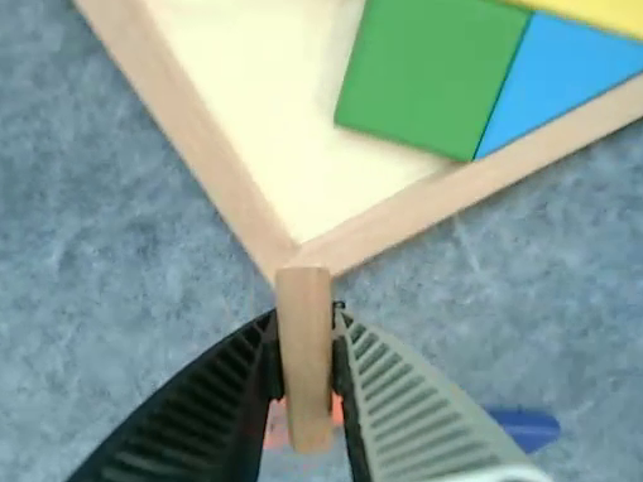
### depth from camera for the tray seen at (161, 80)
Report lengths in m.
0.135 m.

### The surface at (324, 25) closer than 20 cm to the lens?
Yep.

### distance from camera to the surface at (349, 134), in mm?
145 mm.

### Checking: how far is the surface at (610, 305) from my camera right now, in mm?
164 mm.

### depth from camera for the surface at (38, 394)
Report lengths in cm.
18.4 cm.

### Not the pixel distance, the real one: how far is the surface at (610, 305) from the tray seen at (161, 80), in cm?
13.7 cm.

